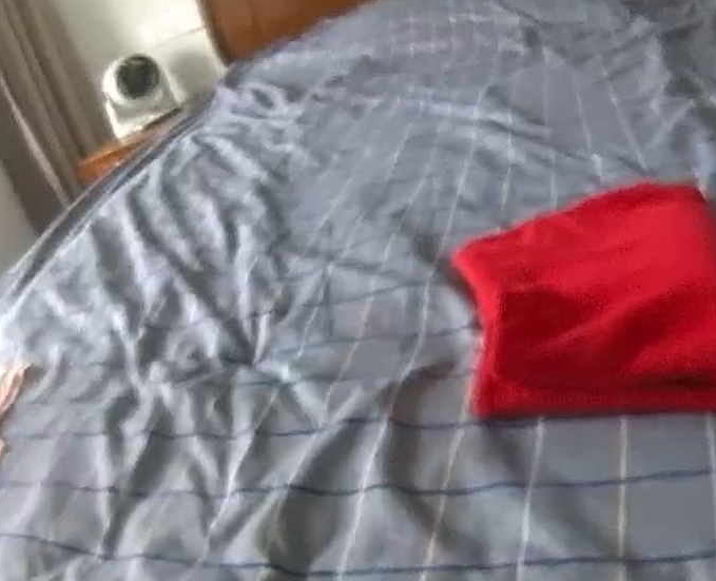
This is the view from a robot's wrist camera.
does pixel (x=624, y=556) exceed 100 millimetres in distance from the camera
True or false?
true
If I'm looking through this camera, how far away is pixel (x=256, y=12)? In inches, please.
about 75.3 inches
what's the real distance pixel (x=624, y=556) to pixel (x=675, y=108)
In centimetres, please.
about 64.6 centimetres
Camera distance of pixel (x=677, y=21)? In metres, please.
about 1.202 metres
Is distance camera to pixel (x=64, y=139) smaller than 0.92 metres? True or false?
false
